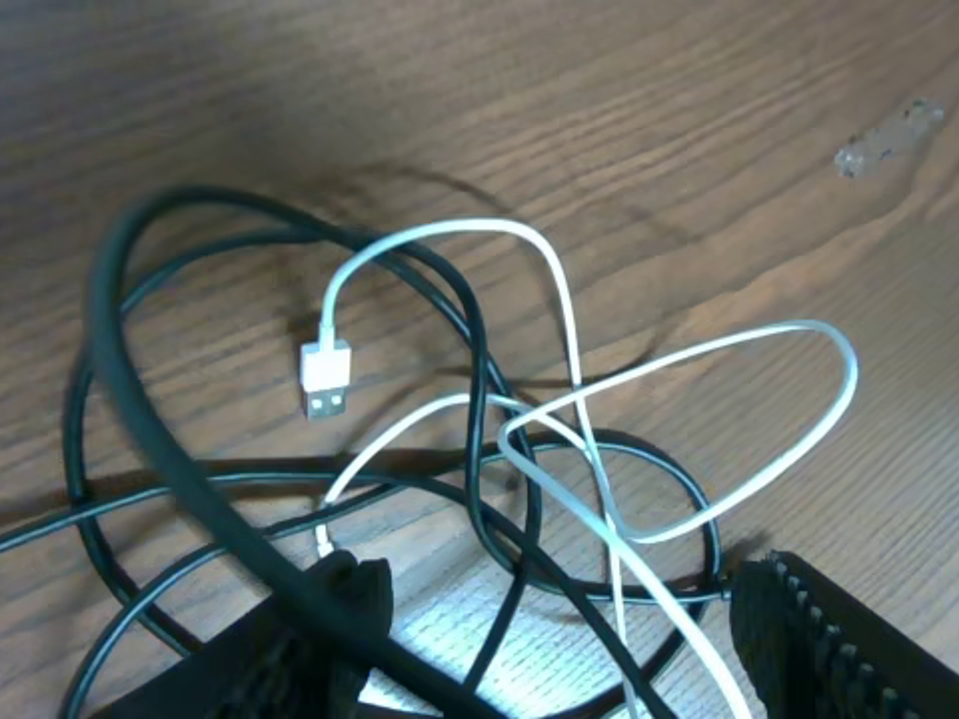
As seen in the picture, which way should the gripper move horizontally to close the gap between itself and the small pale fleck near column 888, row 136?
right
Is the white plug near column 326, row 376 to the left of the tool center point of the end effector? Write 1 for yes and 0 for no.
1
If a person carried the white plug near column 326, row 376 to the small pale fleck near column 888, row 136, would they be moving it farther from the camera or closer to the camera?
farther
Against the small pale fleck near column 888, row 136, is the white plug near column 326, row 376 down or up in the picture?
down
